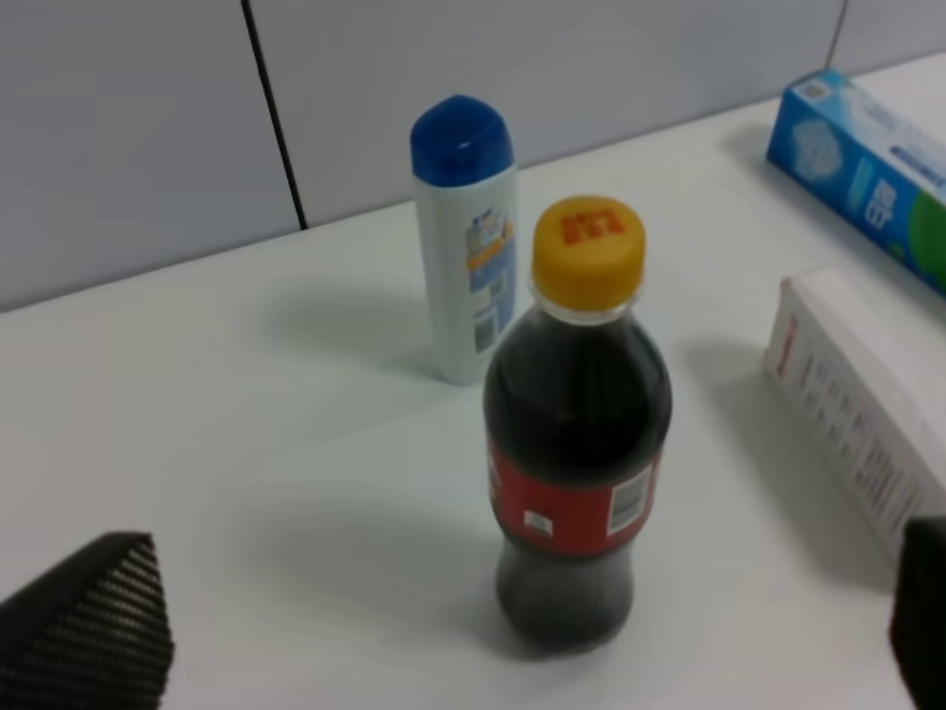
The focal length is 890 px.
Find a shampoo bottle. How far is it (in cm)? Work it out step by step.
Position in the image: (466, 237)
Edge pixels: (420, 243), (515, 234)
Size in pixels = √((515 - 420)² + (243 - 234)²) = 95 px
True size ≈ 4.4 cm
Depth = focal length × true size / size in pixels = 890 × 4.4 / 95 = 41.2 cm
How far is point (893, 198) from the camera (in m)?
0.515
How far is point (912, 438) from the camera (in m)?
0.375
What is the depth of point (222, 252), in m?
0.559
